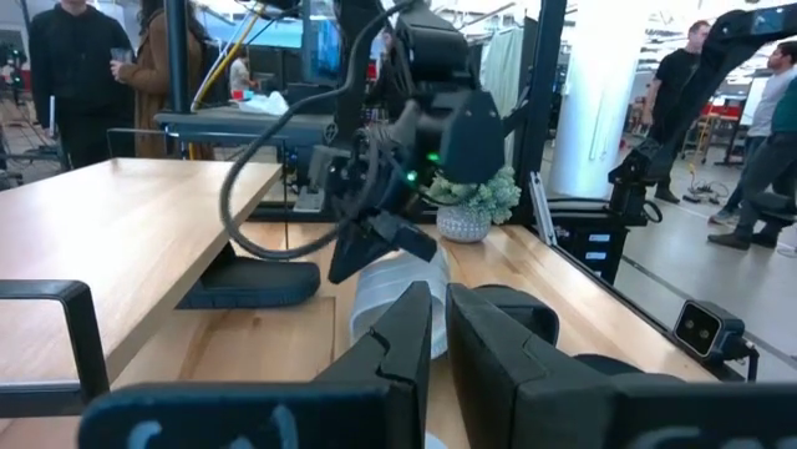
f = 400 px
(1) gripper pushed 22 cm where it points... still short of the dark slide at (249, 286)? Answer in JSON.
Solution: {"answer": true}
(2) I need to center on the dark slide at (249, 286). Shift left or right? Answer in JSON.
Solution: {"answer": "left"}
